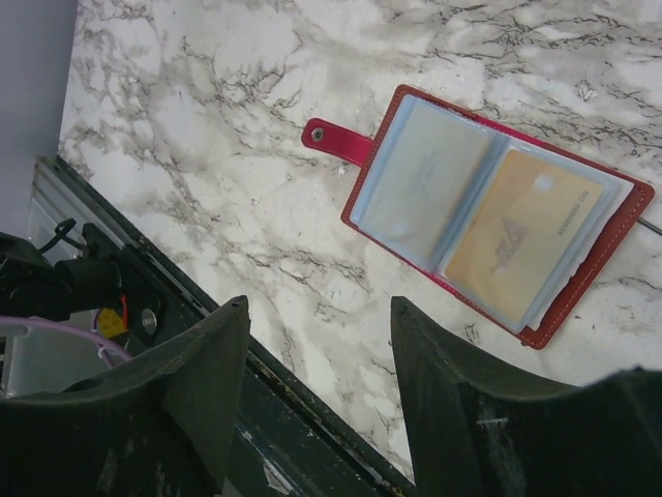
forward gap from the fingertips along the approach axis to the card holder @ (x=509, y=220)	8.0 centimetres.
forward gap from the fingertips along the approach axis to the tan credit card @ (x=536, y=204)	8.0 centimetres.
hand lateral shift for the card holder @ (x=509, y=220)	Right: 10.6 centimetres.
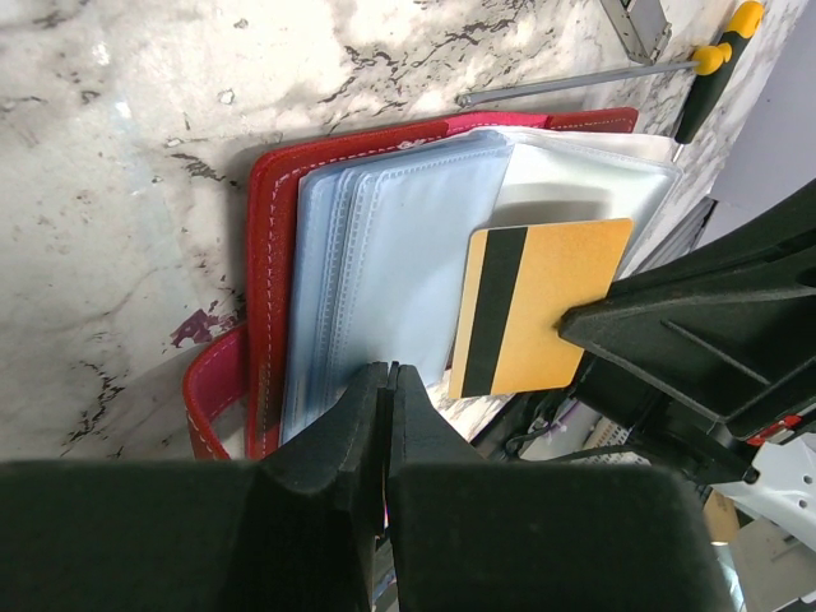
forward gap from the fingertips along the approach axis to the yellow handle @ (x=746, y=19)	21.3 centimetres.
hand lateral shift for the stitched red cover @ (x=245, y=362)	Left: 3.3 centimetres.
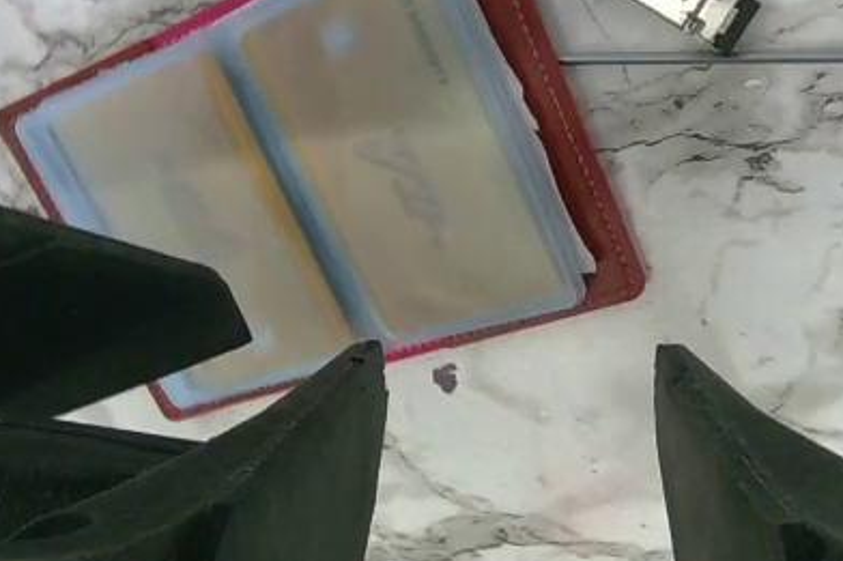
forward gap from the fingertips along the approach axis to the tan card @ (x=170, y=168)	8.0 centimetres.
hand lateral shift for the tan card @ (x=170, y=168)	Left: 9.3 centimetres.
